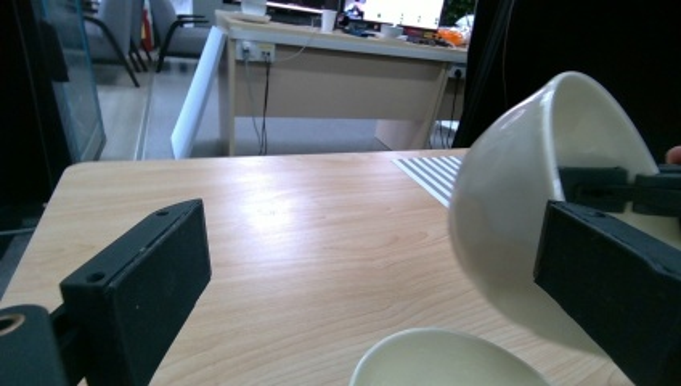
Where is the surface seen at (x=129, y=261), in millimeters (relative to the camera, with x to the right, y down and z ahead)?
(-38, 12, 62)

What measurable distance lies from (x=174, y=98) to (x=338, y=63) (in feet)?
5.334

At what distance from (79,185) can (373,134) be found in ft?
7.922

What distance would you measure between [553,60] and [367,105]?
87.5 cm

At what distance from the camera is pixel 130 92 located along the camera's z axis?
266.8 cm

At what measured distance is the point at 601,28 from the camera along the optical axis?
112.7 cm

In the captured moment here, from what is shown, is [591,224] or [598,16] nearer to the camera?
[591,224]

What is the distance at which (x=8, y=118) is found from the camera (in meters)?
1.013

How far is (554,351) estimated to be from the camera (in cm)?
31.2

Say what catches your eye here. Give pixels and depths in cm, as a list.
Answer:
- light desk [338,79]: 171.2 cm
- held bowl [514,193]: 14.1 cm

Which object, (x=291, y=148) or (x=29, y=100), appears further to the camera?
(x=291, y=148)

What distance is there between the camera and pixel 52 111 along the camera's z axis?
109.5cm

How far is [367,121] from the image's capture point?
283.9 cm

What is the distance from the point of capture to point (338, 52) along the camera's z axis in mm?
1637

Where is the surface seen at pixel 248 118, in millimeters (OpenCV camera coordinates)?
(-479, -389, 1805)

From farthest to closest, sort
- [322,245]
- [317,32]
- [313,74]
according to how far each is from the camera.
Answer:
[313,74], [317,32], [322,245]

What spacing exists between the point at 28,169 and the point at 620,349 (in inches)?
59.37

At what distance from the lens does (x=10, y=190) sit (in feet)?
3.879
